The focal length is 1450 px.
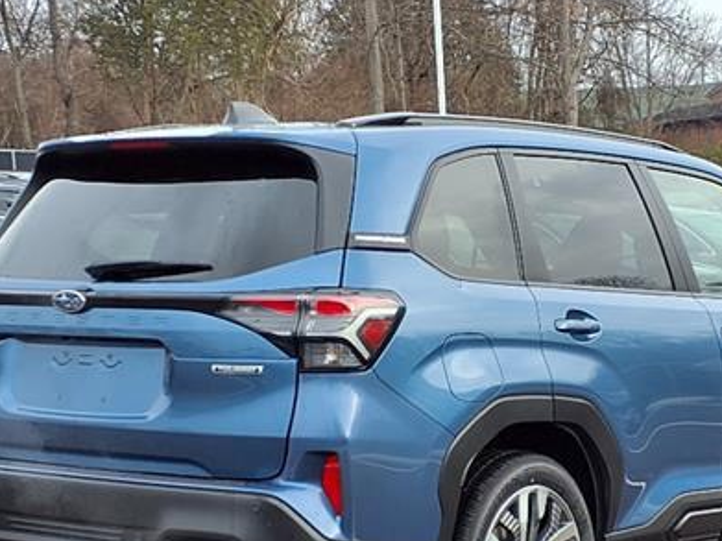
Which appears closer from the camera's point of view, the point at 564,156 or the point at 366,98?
the point at 564,156

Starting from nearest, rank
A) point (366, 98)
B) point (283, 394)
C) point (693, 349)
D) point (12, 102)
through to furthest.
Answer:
point (283, 394), point (693, 349), point (366, 98), point (12, 102)

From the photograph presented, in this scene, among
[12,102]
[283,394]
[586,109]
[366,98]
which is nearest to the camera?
[283,394]

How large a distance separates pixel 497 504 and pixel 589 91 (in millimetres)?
44202

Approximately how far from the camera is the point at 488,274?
455 cm

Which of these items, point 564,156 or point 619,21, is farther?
point 619,21

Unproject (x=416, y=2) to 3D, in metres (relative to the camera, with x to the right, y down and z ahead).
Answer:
(1.48, -7.13, 38.80)

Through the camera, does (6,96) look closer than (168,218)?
No

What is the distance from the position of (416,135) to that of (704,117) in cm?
7183

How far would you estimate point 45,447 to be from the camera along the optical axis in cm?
445

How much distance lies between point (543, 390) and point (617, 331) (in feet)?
1.55

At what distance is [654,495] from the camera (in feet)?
16.2

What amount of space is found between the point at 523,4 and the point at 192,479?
39.6 m

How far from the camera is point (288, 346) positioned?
13.3ft

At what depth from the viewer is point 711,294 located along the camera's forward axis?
5.36 metres

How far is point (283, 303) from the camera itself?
4095mm

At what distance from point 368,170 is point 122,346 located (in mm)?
902

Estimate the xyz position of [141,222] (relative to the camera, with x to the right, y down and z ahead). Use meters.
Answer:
(-0.68, -0.15, 4.55)

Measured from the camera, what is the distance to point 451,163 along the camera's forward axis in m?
4.65

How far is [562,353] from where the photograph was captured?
4.61 m

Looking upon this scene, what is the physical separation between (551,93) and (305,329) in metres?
39.8

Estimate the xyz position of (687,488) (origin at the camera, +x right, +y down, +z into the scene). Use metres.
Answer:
(1.16, 0.77, 5.05)

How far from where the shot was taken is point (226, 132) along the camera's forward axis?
4479 millimetres
